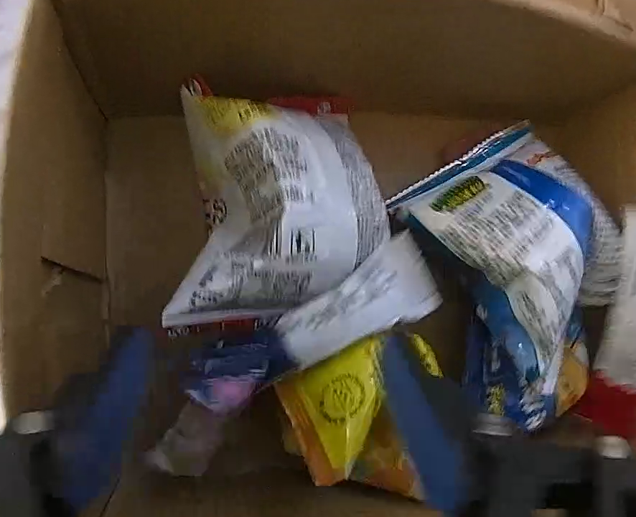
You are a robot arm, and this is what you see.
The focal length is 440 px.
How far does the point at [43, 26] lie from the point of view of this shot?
Estimated at 9.7 cm.
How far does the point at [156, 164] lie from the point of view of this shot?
Estimated at 19.2 cm.
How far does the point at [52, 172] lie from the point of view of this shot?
Estimated at 11.4 cm.
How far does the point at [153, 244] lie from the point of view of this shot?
Estimated at 18.8 cm.
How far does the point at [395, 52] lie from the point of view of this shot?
Estimated at 16.3 cm.
